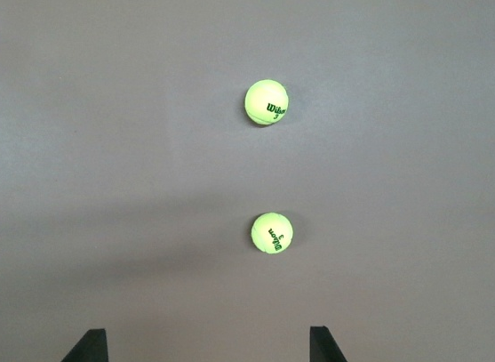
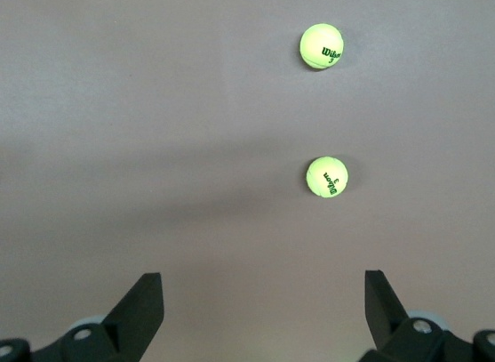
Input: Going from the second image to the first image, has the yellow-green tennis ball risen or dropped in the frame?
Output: Dropped
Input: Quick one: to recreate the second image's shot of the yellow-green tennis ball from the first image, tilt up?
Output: No
